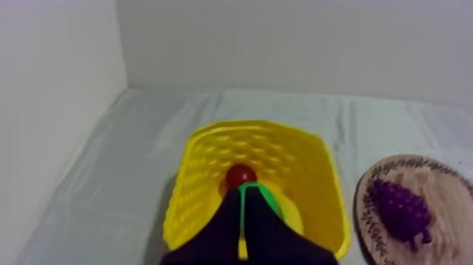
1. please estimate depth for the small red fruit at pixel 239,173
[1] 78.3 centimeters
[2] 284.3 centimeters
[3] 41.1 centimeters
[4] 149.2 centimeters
3
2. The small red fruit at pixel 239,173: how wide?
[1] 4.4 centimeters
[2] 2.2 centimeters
1
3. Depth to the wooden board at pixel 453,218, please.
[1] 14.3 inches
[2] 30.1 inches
1
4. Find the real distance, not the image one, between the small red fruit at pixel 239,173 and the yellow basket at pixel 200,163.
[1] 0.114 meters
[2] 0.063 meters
2
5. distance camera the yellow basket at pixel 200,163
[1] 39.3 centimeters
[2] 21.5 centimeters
1
